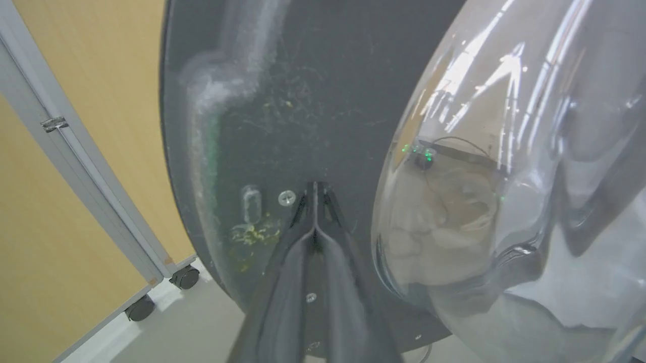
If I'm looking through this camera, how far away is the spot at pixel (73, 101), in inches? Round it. 16 in
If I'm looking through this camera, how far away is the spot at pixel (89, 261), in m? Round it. 0.51 m
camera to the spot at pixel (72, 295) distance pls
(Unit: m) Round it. 0.52 m
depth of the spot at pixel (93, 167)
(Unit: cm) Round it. 45 cm
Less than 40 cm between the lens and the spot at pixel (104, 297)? nope
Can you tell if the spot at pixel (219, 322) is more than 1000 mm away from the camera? nope
